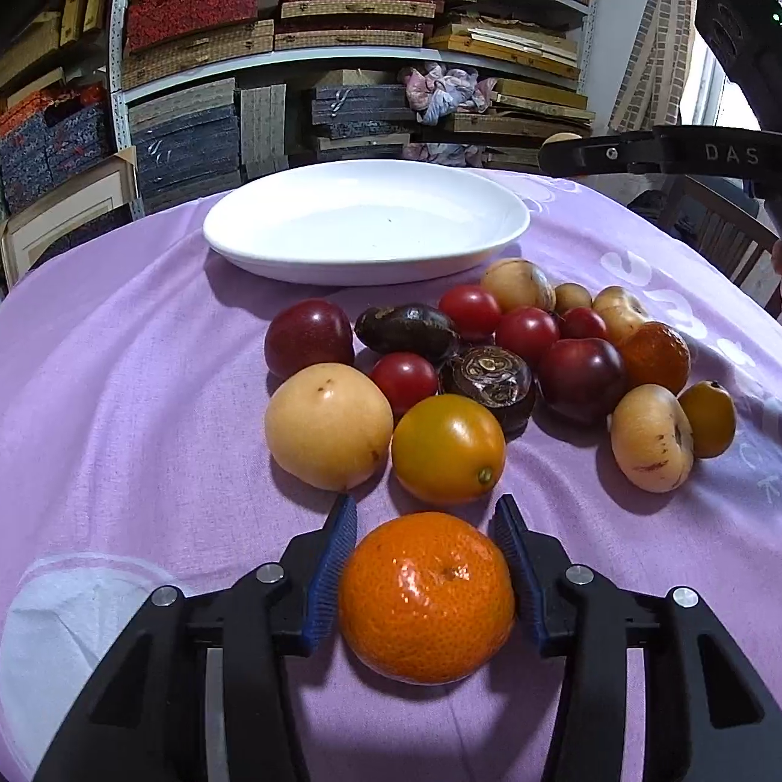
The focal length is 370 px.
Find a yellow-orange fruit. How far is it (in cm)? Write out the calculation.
Location: (447, 449)
Edge pixels: (392, 456), (506, 443)
Span in pixels = sqrt((506 - 392)**2 + (456 - 443)**2) = 115 px
True span ~ 3.7 cm
Distance = focal length * true span / span in pixels = 370 * 3.7 / 115 = 11.9 cm
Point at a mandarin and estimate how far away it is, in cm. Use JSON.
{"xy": [425, 596], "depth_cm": 7.4}
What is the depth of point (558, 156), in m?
0.133
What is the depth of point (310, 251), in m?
0.239
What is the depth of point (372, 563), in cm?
8.2
